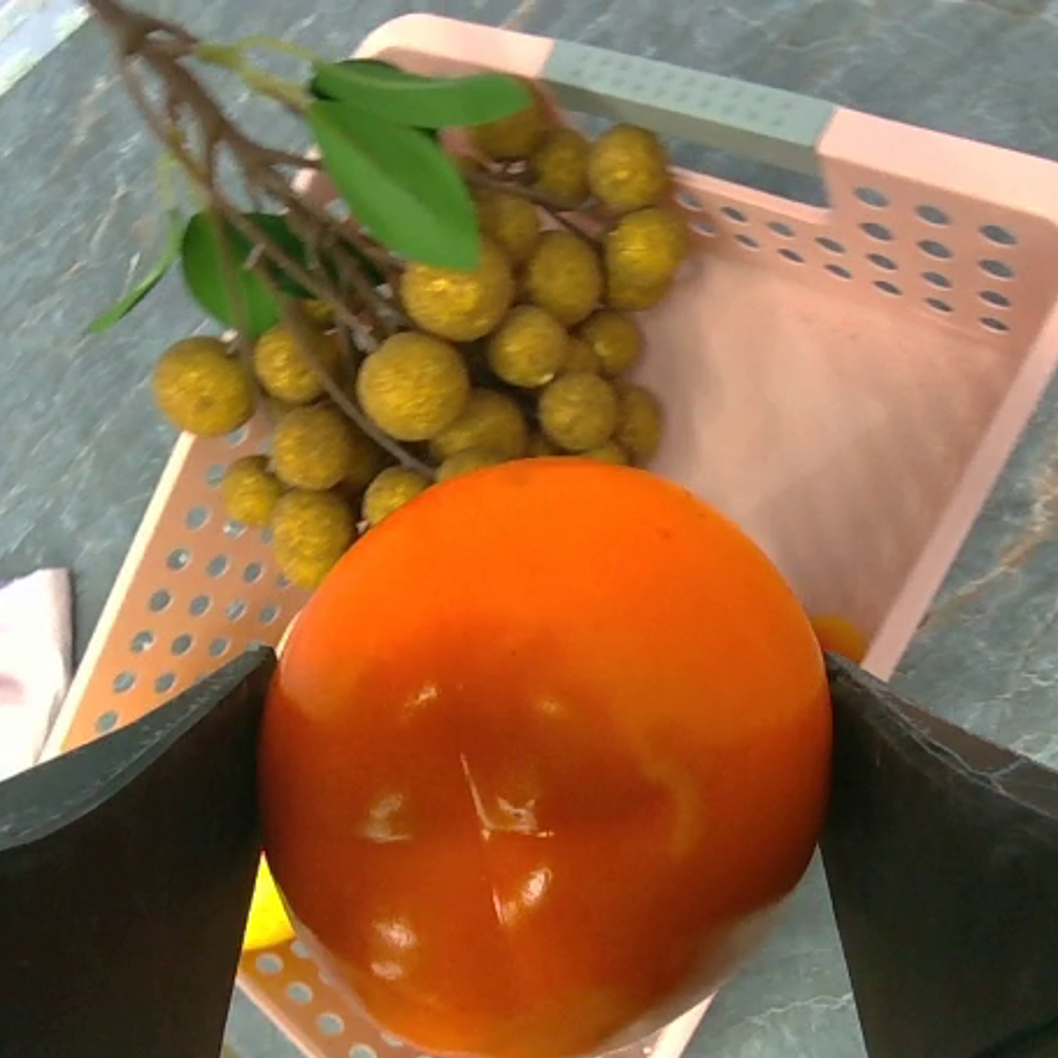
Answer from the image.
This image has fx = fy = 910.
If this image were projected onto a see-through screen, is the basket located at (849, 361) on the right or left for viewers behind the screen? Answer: left
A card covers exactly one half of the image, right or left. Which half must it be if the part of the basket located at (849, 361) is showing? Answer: left
